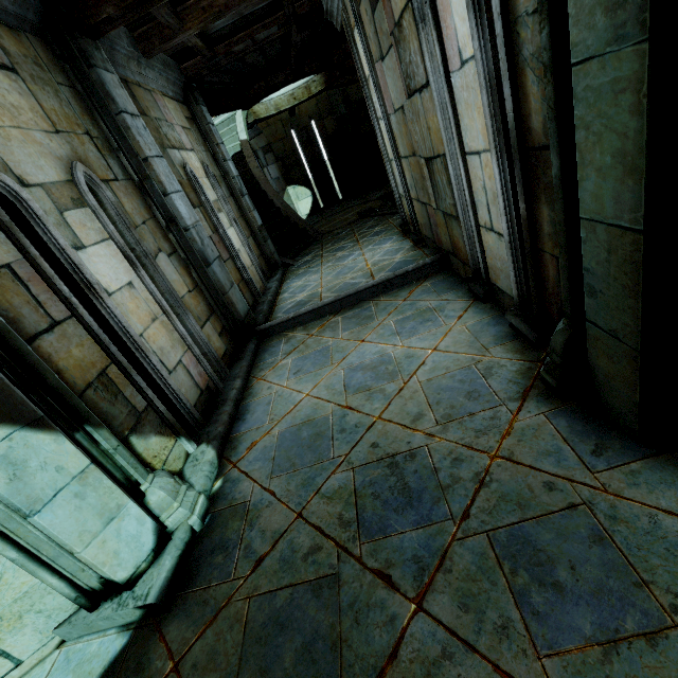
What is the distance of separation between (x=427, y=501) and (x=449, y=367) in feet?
4.19

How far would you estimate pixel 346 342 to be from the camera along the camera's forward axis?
4.07m

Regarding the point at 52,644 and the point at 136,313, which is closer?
the point at 52,644

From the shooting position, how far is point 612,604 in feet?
4.46

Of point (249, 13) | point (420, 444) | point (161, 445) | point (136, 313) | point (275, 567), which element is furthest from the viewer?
point (249, 13)

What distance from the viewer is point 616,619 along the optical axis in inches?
52.0

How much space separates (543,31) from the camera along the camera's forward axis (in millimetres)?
1455

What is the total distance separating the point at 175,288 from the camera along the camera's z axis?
3.88 metres

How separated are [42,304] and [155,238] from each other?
6.00ft

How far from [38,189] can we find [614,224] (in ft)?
12.1

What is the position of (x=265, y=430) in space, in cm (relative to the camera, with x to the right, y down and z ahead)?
(-70, 87, 321)

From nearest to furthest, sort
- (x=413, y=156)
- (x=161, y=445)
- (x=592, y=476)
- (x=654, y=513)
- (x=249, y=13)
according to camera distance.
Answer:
(x=654, y=513)
(x=592, y=476)
(x=161, y=445)
(x=413, y=156)
(x=249, y=13)

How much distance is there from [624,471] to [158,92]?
7.39 m

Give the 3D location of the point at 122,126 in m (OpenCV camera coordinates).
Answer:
(-2.42, -2.37, 3.78)

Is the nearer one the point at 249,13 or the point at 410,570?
the point at 410,570

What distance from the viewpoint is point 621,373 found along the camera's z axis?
1.75 m

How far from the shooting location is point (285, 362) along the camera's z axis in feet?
13.9

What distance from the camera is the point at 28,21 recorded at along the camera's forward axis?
3.06 metres

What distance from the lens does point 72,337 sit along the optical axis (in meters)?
2.39

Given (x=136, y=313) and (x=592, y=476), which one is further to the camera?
(x=136, y=313)

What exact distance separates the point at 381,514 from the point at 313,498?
529mm

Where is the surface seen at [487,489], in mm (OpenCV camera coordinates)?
(850, 862, 1936)

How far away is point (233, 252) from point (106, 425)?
4.36 m
